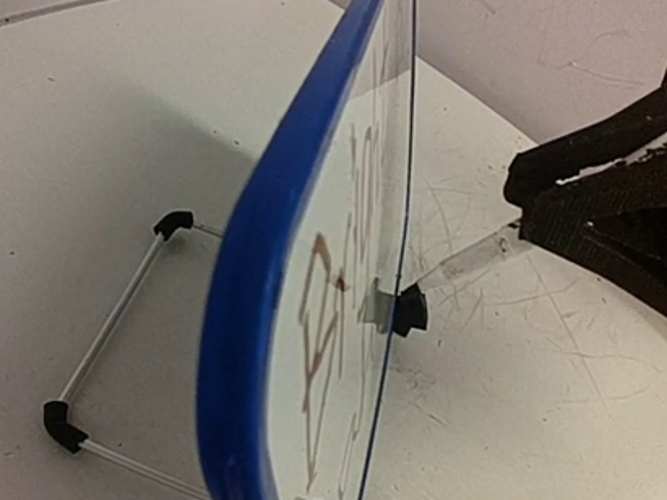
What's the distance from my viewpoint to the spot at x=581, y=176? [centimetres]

Depth: 14.5 cm.

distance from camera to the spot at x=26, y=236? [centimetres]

Somewhere near 27.5 cm.

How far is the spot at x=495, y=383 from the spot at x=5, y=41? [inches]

Roughly 18.4 in.

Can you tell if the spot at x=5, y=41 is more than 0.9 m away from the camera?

no

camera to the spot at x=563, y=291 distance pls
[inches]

Roughly 18.7 in from the viewpoint.

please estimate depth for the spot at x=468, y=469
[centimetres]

30.2 cm, roughly.

